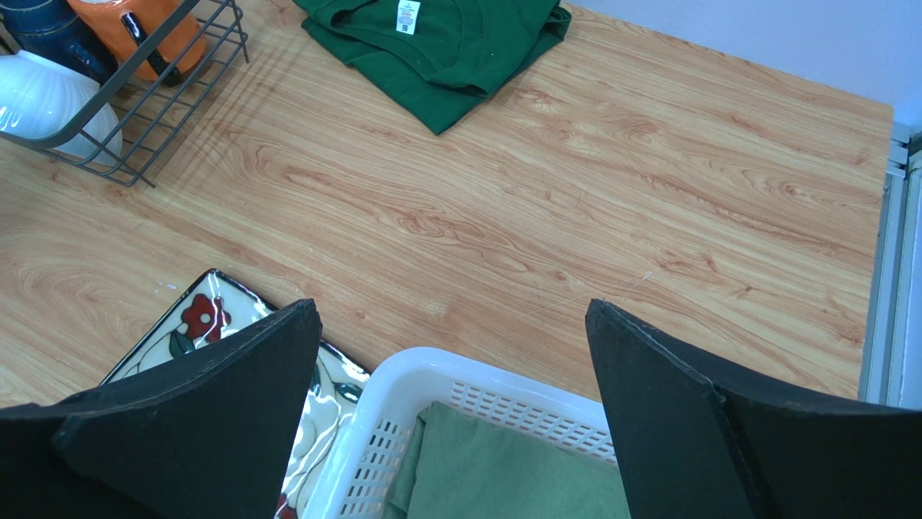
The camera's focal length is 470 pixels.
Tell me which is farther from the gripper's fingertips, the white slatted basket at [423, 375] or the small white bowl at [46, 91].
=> the small white bowl
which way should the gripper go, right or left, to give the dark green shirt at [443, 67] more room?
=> right
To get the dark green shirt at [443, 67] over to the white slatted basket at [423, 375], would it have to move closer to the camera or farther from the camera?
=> closer
